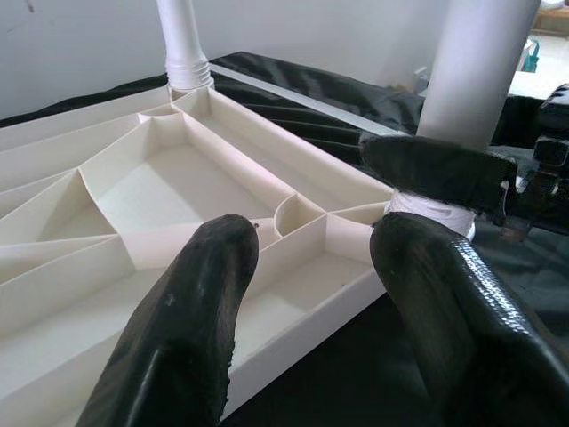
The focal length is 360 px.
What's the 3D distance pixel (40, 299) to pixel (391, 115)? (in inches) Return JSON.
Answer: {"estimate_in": 14.7}
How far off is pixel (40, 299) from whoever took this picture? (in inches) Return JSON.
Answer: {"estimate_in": 7.9}
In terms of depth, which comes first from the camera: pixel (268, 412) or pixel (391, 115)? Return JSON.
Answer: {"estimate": "pixel (268, 412)"}
